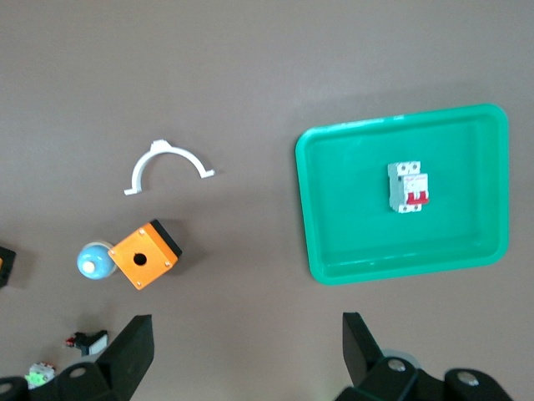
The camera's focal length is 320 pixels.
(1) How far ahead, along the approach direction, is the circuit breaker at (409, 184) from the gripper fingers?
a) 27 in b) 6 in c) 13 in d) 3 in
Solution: c
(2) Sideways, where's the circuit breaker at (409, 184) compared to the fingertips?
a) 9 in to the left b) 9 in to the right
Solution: b
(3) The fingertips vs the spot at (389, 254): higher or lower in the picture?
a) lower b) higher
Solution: a
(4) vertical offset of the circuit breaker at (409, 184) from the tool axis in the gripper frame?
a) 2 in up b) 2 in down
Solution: a
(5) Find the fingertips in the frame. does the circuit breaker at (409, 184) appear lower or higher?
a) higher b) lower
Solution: a
